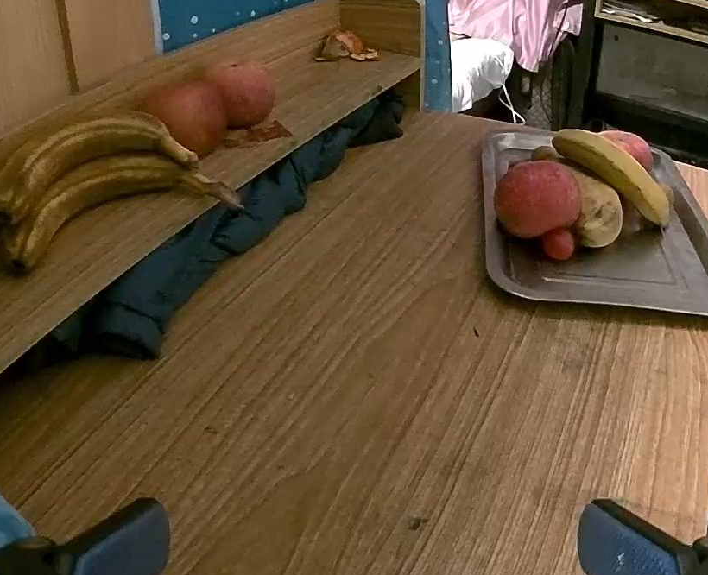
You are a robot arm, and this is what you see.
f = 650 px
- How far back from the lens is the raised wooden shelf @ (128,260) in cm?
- ~38.4 cm.
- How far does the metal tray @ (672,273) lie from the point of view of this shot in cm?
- ~46.8 cm.
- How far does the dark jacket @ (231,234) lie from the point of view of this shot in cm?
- ~47.8 cm.
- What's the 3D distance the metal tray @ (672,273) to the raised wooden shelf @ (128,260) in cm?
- ~40.2 cm.
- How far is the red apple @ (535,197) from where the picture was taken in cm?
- ~46.3 cm.
